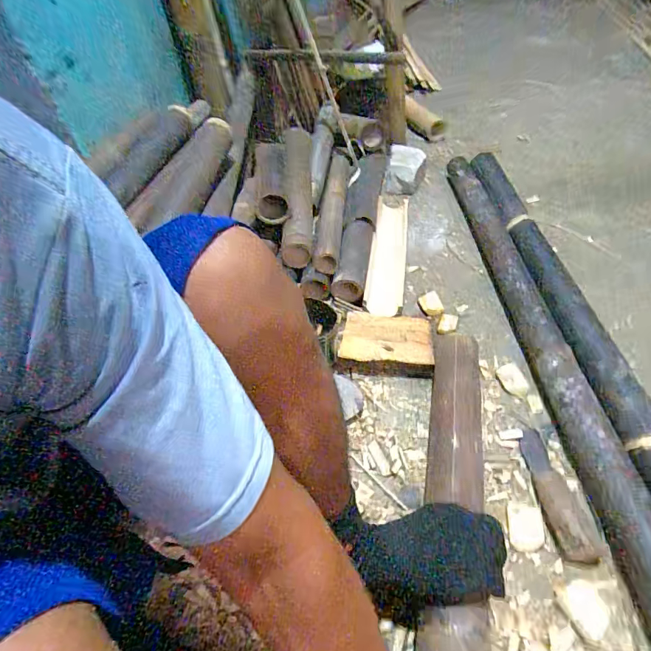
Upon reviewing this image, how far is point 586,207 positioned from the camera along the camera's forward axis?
1026mm

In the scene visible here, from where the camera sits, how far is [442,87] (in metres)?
1.478

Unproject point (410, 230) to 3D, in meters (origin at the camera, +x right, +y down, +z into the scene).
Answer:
(0.217, -0.242, 1.061)

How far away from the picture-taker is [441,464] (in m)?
0.634

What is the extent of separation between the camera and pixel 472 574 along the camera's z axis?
1.509 feet

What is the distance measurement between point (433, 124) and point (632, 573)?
4.058 feet

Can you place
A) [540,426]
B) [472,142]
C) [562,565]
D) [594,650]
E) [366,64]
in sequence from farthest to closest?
[472,142]
[366,64]
[540,426]
[562,565]
[594,650]

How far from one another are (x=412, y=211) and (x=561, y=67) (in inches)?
24.57

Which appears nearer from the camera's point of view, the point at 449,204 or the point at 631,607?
the point at 631,607

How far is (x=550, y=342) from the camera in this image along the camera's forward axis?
70.5cm

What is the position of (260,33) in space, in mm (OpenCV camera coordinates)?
(-167, -746, 1064)

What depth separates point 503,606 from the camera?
50.6cm

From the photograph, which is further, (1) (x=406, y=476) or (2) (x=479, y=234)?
(2) (x=479, y=234)

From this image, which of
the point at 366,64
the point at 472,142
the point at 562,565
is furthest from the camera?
the point at 472,142

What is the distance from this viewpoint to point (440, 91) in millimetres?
1470

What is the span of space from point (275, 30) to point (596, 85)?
918 millimetres

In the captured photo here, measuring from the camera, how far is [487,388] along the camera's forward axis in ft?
2.368

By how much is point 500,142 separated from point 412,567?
123.6cm

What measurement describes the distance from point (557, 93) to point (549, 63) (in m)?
0.086

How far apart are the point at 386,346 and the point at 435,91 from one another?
1.153 m

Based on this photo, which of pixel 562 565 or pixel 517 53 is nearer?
pixel 562 565

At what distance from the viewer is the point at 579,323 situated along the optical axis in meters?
0.701

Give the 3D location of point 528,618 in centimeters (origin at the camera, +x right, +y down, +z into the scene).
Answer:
(24.3, 35.0, 49.8)
